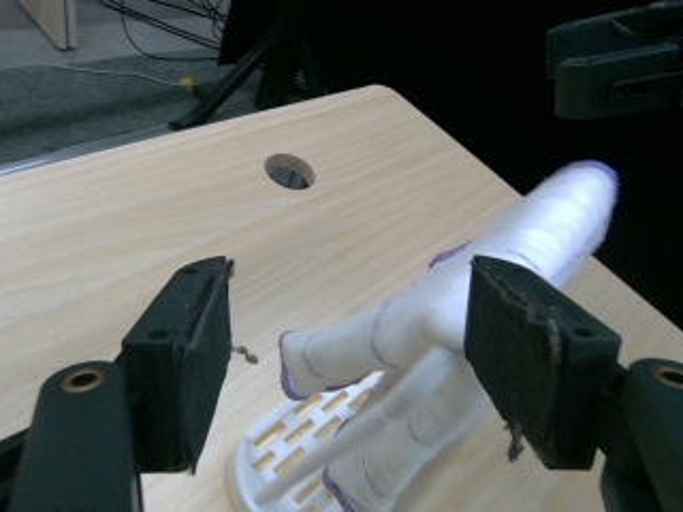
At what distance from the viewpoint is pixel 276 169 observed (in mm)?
445

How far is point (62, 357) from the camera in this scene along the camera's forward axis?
25.7cm

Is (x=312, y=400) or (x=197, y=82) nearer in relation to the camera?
(x=312, y=400)

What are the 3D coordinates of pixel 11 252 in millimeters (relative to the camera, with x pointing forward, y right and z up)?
(283, -211, 2)

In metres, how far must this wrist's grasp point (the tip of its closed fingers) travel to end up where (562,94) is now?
0.15

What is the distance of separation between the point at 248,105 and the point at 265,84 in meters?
0.10

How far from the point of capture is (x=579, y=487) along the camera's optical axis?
0.34m

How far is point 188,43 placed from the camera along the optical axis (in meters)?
1.64

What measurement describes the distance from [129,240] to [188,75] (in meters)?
1.38

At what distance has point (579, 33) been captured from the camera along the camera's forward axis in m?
0.23

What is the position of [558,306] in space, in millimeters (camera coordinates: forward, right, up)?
(79, 36, -8)

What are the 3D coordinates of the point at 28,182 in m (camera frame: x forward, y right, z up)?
(0.319, -0.226, 0.053)

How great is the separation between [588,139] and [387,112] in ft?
1.81

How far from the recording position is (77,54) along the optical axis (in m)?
1.38

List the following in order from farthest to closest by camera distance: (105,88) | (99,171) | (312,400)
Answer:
(105,88) → (99,171) → (312,400)

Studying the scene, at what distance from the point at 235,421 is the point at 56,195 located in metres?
0.21

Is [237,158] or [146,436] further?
[237,158]

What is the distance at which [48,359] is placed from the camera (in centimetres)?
25.3

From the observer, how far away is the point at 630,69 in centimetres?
18.7

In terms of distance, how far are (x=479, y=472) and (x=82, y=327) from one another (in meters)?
0.27

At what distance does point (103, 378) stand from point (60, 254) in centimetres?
27.4

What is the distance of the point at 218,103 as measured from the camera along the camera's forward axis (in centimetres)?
134.5

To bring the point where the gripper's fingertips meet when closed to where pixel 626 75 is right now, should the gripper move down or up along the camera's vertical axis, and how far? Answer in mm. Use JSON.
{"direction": "up", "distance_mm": 79}

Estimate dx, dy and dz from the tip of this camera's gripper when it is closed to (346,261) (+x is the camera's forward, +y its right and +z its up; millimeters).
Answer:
(275, 1, 3)

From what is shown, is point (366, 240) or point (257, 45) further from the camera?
point (257, 45)

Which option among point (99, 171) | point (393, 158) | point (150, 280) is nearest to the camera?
point (150, 280)

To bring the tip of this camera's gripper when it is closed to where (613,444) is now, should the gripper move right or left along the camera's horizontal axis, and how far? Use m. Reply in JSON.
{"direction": "right", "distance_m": 0.036}
